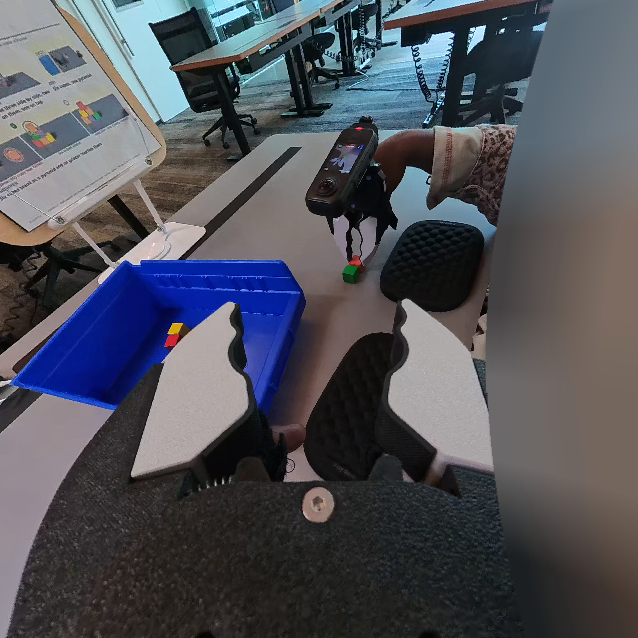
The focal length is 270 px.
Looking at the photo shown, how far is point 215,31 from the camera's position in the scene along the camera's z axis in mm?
4272

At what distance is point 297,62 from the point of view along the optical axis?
110.35 inches

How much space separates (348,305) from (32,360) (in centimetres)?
41.1

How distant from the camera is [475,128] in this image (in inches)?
13.18

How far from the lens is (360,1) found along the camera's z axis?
9.991ft

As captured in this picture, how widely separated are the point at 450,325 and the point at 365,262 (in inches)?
6.06

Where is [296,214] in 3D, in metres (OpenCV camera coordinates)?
(-0.051, -0.233, 0.595)

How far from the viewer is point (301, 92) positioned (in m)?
3.083

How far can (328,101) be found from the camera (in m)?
3.203

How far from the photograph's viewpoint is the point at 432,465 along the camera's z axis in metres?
0.063

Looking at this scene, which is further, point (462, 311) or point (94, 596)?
point (462, 311)

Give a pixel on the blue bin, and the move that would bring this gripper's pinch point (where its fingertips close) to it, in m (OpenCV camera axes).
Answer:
(103, 331), offset (-0.321, 0.027, 0.255)

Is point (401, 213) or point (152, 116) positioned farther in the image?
point (152, 116)

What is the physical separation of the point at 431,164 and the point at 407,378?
37.7 centimetres

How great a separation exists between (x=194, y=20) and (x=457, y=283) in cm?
344.9

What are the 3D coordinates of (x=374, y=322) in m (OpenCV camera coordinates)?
(0.079, 0.004, 0.381)

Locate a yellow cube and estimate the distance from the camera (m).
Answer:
(176, 328), 0.422 m

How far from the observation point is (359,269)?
0.433 m

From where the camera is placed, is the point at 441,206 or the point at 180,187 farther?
the point at 180,187
